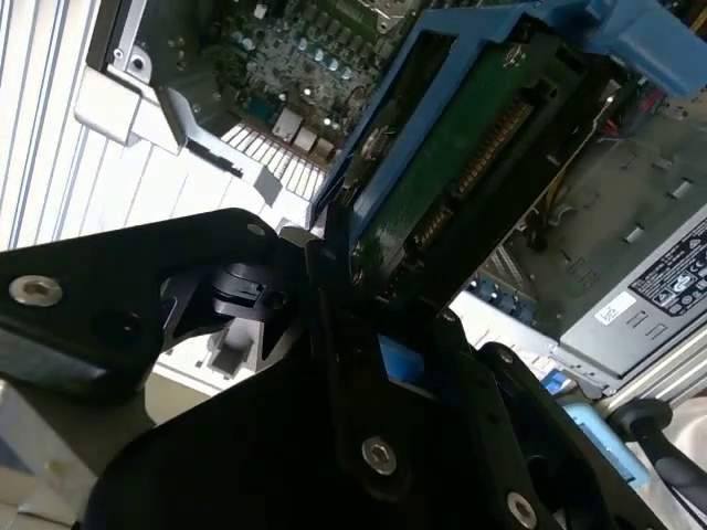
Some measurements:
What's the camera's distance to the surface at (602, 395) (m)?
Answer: 0.336 meters
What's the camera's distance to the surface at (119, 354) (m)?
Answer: 0.065 meters
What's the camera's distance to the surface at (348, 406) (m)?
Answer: 0.073 meters
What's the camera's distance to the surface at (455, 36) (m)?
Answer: 0.133 meters
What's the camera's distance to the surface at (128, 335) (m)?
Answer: 0.069 meters
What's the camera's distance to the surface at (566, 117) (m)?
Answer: 0.095 meters
